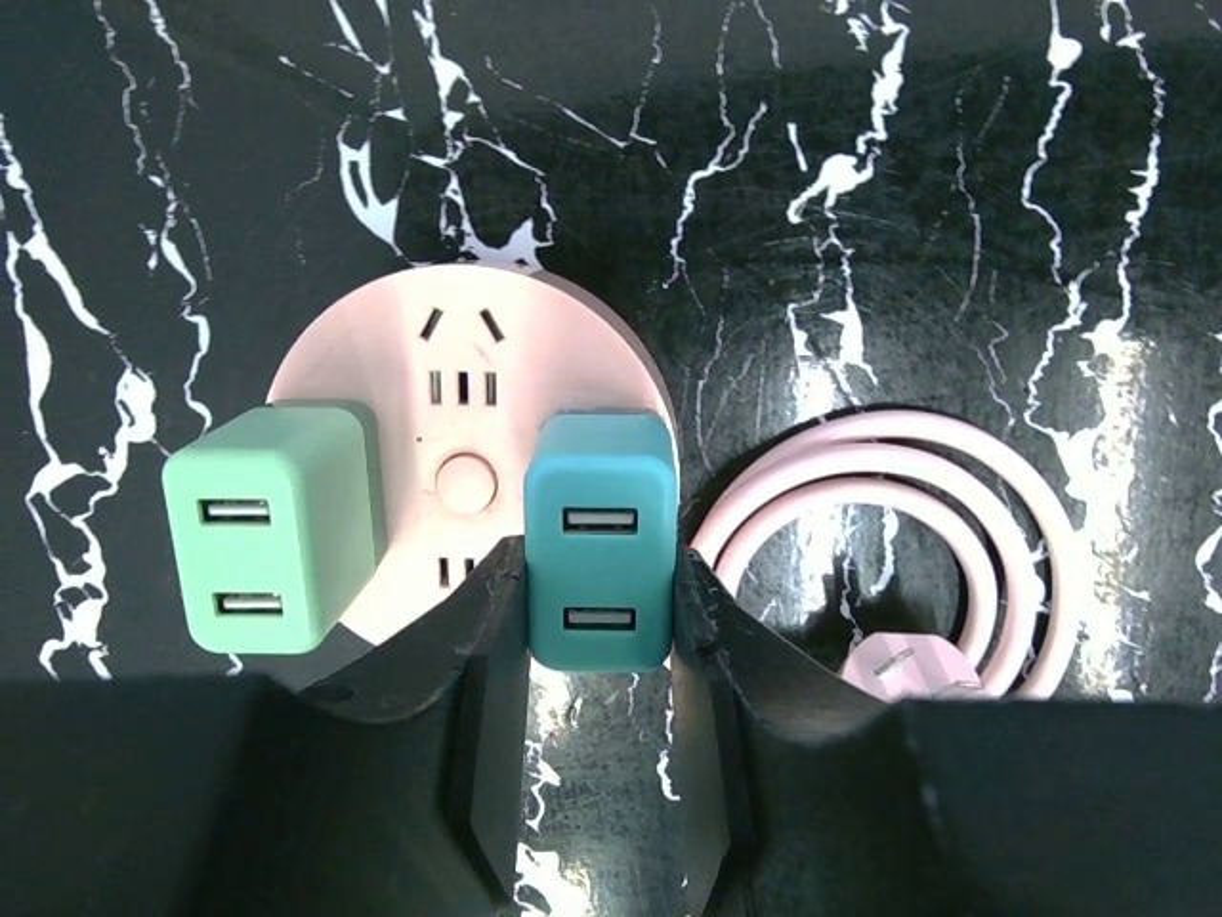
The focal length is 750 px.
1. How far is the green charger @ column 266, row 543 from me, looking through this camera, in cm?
Approximately 13.3 cm.
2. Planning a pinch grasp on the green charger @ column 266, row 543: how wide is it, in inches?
Close to 1.5 in.
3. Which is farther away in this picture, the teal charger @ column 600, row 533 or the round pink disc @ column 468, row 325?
That's the round pink disc.
